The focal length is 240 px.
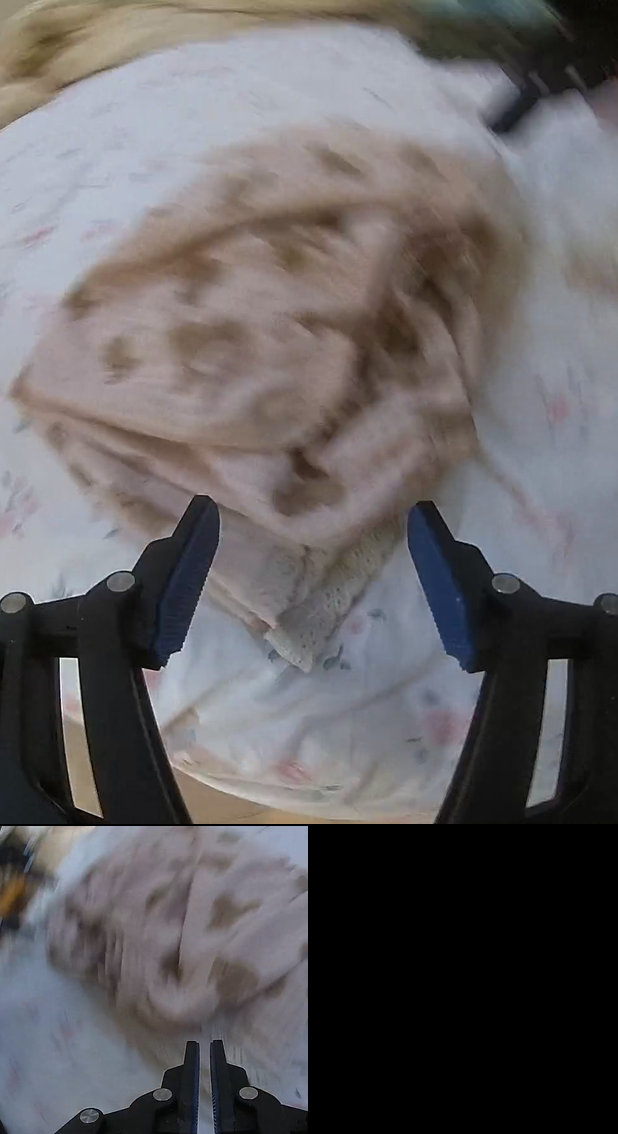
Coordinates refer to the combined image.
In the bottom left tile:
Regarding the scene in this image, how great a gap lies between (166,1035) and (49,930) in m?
0.248

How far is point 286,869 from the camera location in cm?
22.2

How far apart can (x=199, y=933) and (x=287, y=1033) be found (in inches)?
4.68

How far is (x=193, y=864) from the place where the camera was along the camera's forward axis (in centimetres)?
25.7

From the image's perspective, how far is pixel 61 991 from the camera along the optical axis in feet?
0.895

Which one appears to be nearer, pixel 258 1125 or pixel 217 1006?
pixel 258 1125

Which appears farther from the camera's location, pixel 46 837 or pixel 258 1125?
pixel 46 837

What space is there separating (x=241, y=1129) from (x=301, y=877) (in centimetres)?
26.2

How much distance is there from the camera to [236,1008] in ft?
0.616

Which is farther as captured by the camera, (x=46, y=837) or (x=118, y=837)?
(x=46, y=837)

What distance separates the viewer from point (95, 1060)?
221mm

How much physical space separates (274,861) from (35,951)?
34.8cm

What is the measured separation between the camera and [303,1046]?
157mm

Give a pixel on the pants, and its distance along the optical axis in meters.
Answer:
[196, 932], 0.214 meters

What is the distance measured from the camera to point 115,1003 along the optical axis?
233mm

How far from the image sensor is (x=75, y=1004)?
256 millimetres

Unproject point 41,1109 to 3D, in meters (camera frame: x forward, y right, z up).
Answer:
(0.222, -0.138, -0.144)

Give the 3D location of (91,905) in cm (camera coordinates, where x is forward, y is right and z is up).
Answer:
(31.2, -9.0, 10.2)
